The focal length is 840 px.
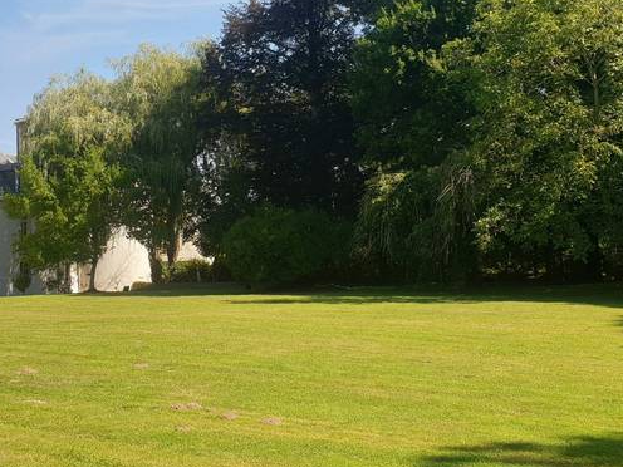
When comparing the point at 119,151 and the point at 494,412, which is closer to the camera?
the point at 494,412

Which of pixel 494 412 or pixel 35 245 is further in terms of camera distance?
pixel 35 245

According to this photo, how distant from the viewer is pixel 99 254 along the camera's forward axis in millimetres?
36762

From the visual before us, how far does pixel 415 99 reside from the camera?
31.9m

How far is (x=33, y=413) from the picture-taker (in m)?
7.09

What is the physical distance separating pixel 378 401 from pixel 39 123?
1246 inches

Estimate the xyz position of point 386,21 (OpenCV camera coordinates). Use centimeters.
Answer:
(271, -776, 3110)

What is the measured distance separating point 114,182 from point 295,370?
26.4 m

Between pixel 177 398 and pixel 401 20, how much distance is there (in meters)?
25.6

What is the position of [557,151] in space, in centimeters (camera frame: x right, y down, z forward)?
(715, -244, 2574)

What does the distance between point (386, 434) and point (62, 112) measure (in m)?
32.4

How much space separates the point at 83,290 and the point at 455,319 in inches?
1070

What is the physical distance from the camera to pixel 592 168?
24669 millimetres

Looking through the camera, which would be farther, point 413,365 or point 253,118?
point 253,118

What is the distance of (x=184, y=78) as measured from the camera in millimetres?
37848

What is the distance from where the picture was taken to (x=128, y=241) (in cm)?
4334

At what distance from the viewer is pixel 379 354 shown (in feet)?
37.3

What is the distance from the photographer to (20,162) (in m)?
38.5

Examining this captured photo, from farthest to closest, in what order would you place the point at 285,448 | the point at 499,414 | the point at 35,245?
the point at 35,245
the point at 499,414
the point at 285,448

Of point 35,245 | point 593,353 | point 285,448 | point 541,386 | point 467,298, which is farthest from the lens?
point 35,245

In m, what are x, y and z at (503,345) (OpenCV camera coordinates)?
(2.67, 1.57, 12.41)

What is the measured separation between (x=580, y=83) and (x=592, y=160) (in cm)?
361

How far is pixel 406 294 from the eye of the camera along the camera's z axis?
89.7 ft
